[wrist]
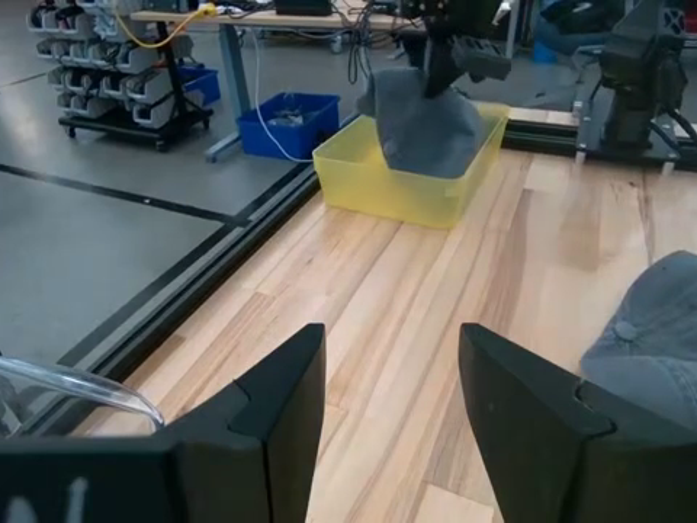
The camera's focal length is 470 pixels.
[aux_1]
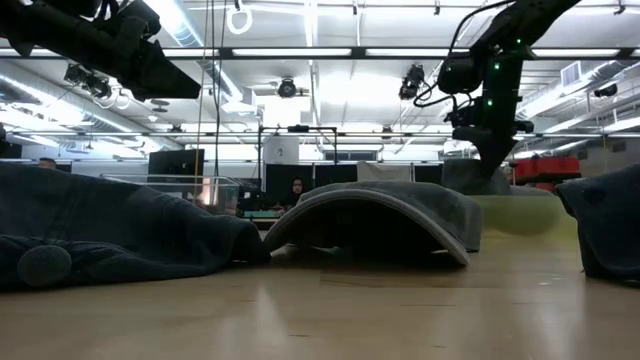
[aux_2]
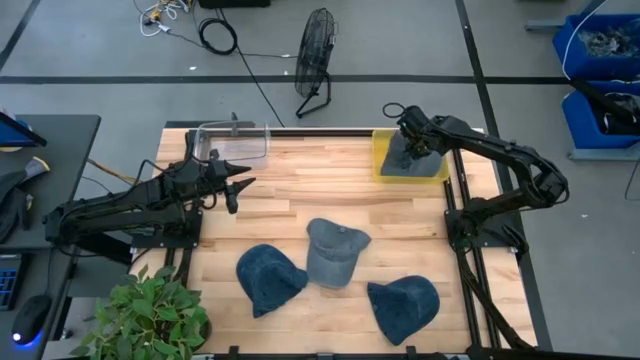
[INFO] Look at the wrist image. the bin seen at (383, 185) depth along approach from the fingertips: 0.435 metres
